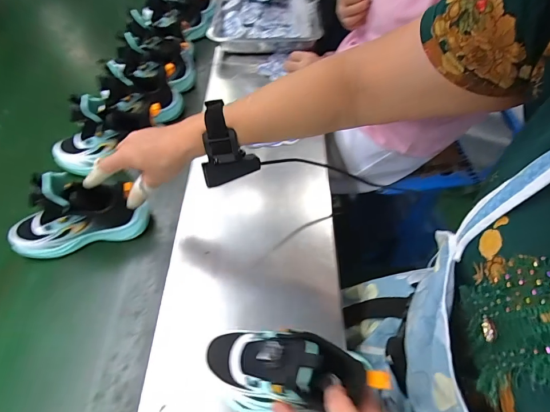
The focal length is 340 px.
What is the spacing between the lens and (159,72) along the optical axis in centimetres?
66.3

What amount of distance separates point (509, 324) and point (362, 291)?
340 millimetres

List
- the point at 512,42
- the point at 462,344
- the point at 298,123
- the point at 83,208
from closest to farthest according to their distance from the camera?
1. the point at 512,42
2. the point at 462,344
3. the point at 298,123
4. the point at 83,208

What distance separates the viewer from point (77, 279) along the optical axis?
0.778 metres

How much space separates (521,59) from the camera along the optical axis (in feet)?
0.699

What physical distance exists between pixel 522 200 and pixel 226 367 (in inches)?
12.48

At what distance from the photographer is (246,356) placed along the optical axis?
1.159ft

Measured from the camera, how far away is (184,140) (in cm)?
37.1

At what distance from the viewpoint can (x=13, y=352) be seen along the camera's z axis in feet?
2.321

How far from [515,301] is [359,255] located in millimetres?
776

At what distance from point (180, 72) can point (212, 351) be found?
54.1 centimetres

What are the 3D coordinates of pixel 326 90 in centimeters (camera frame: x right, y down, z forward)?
(5.1, -11.4, 33.3)

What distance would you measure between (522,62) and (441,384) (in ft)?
0.807

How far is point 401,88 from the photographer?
0.297 meters

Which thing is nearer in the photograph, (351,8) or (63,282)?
(351,8)

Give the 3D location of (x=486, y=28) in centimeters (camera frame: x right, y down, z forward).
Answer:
(13.5, -11.3, 21.4)

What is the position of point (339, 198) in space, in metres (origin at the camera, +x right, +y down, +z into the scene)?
(0.147, -0.017, 0.768)

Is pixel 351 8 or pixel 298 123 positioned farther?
pixel 351 8

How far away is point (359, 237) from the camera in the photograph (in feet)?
2.869

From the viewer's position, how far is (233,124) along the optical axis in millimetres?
363

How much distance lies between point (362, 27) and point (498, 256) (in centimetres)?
64.0

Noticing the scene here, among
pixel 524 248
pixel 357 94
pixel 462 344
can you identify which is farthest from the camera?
pixel 357 94

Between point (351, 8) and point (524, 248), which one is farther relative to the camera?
point (351, 8)
